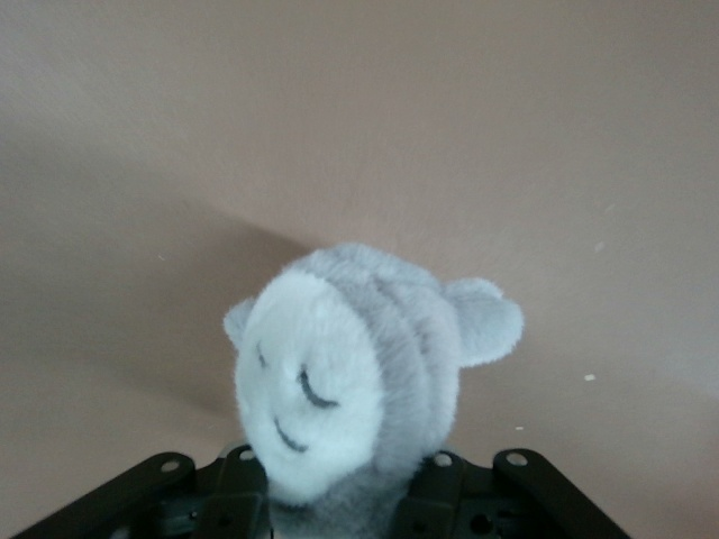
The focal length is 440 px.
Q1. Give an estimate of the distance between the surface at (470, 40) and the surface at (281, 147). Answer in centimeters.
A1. about 11.4 centimeters

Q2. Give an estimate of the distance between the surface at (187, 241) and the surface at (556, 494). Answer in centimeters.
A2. about 18.2 centimeters

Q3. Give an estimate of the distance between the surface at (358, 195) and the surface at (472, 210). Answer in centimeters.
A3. about 6.4 centimeters

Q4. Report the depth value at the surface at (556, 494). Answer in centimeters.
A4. about 9.5 centimeters

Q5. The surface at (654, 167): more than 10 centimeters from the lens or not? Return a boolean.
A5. true

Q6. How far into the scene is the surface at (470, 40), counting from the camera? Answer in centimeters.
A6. about 22.6 centimeters

